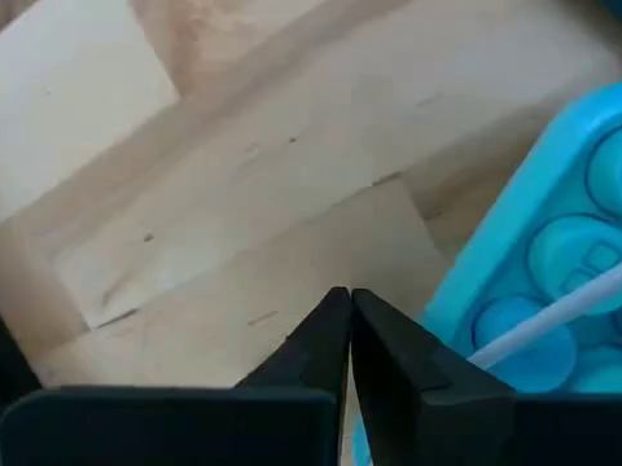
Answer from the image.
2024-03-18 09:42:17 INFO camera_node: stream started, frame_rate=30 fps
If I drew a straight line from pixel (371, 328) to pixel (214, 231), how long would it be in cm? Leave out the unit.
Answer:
5.0
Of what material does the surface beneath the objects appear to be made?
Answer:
Light-coloured wood
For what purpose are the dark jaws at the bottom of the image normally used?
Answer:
They are normally used to grasp and hold objects.
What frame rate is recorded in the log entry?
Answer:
30 fps
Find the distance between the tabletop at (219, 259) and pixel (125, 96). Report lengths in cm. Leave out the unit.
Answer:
4.8
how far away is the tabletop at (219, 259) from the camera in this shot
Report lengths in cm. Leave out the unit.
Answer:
11.2
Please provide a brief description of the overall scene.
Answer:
A pair of dark gripper jaws is positioned above a pale wooden surface marked with knots and seams. On the right is a bright blue object with a raised rim and round features inside it, with a thin, pale rod extending over it.
